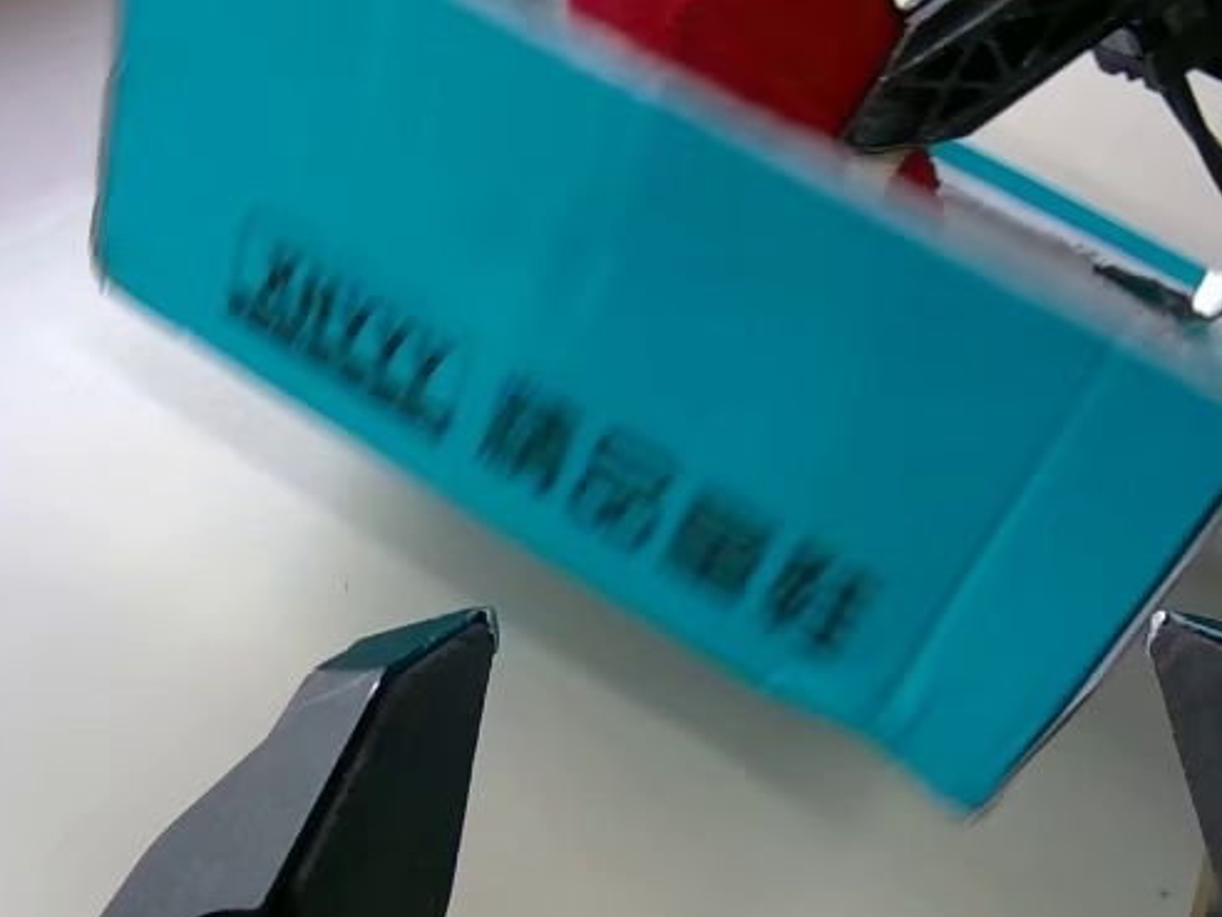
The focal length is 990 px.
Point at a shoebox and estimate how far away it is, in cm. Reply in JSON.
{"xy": [1012, 413], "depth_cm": 14.5}
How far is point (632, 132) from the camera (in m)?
0.15
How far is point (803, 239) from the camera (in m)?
0.15
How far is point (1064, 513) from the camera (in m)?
0.15
